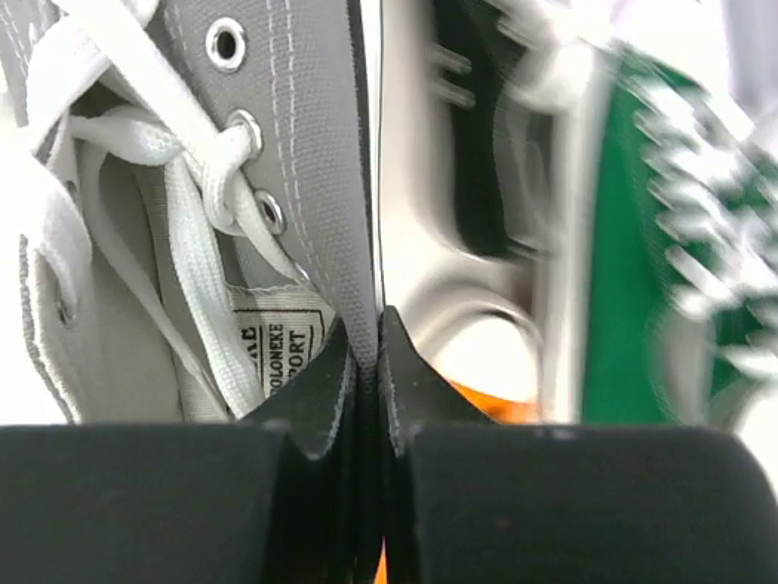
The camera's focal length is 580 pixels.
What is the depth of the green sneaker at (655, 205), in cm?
27.1
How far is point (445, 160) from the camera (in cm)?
29.5
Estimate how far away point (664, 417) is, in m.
0.277
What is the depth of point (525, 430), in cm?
3.5
